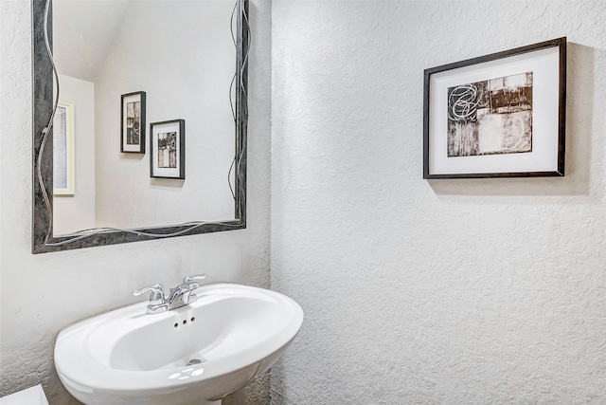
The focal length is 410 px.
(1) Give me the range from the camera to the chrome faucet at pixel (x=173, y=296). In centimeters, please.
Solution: approximately 98.1 centimeters
